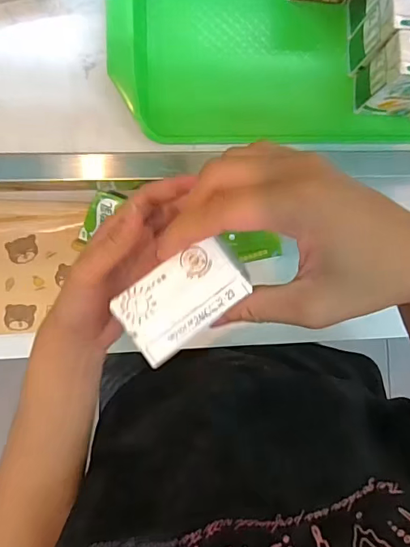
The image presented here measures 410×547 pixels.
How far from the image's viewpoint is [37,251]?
58.6 centimetres

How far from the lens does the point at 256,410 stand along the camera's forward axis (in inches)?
14.08

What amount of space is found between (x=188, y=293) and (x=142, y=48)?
1.123ft

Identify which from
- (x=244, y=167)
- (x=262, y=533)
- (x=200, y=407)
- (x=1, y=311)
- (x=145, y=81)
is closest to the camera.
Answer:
(x=244, y=167)

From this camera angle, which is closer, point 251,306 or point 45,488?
point 251,306

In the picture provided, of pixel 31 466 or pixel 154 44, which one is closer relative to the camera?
pixel 31 466

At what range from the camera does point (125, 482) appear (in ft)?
1.042

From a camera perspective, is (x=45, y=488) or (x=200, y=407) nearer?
(x=45, y=488)

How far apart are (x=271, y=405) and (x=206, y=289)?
170 millimetres

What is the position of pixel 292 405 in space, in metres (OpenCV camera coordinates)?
(0.069, 0.102, 0.363)

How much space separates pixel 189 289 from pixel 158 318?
0.069 feet

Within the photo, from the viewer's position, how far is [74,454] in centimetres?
35.9

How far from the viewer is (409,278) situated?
0.223 m

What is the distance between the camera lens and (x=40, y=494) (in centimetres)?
34.4

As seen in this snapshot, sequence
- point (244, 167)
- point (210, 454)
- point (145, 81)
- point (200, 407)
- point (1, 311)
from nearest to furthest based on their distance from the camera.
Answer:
point (244, 167)
point (210, 454)
point (200, 407)
point (145, 81)
point (1, 311)

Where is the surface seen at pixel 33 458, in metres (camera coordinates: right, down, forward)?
(-0.120, 0.129, 0.341)

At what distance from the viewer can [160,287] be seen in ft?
0.767

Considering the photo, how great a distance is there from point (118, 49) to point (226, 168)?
0.294 meters

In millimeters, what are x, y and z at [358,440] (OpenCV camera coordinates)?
(105, 112, 313)

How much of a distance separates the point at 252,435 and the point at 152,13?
422mm

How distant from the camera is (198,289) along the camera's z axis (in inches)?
9.18

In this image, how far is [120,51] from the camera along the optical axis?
44.3 centimetres

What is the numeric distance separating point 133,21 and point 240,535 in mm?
446
